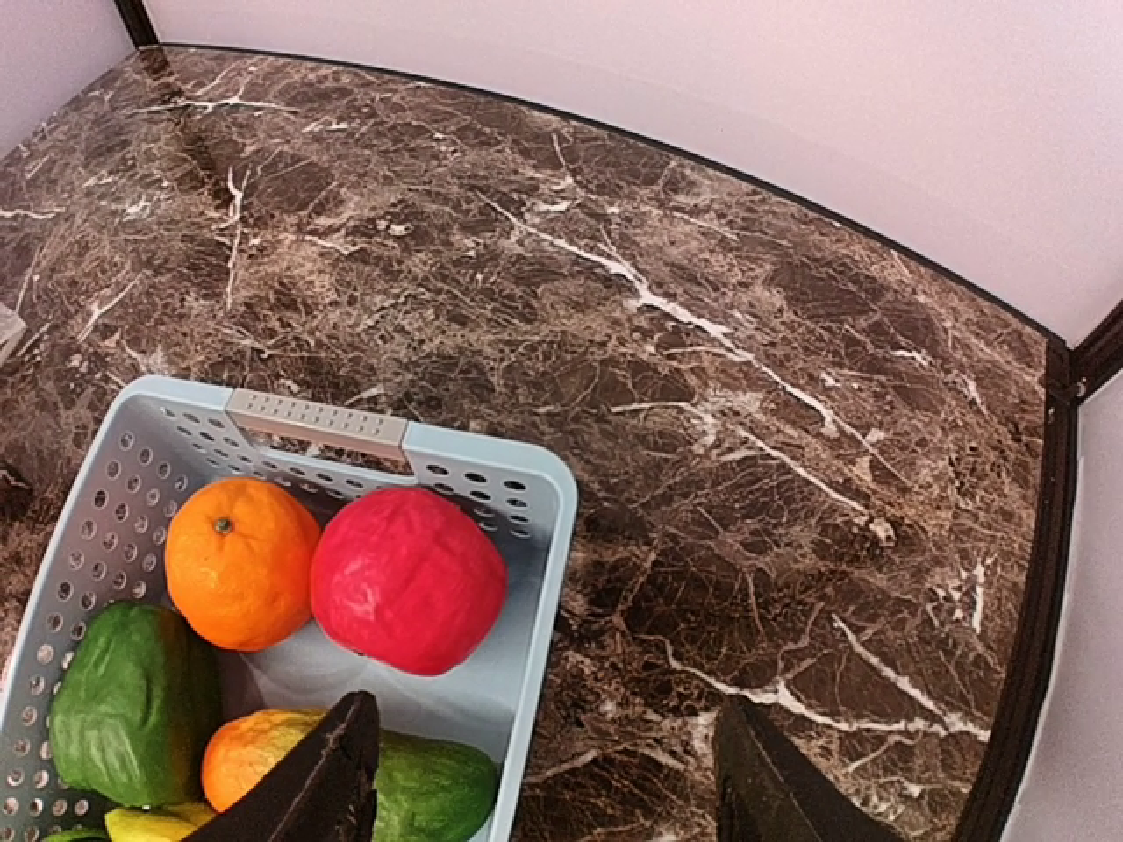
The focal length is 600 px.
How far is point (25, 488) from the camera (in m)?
0.29
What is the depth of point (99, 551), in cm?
21.4
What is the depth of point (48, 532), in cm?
27.8
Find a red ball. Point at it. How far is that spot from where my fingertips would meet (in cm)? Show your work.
Where the fingertips would meet: at (547, 727), depth: about 9.4 cm
Red ball: at (407, 574), depth: about 19.6 cm
Ahead = object depth - fingertip depth = 19.6 - 9.4 = 10.2 cm
Right of the fingertips: about -4.7 cm
Down from the fingertips: about 0.0 cm
Straight-line distance = sqrt(ahead^2 + right^2 + down^2) = sqrt(10.2^2 + (-4.7)^2 + 0.0^2) = 11.2 cm
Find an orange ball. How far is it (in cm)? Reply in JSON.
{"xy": [243, 539], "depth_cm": 21.2}
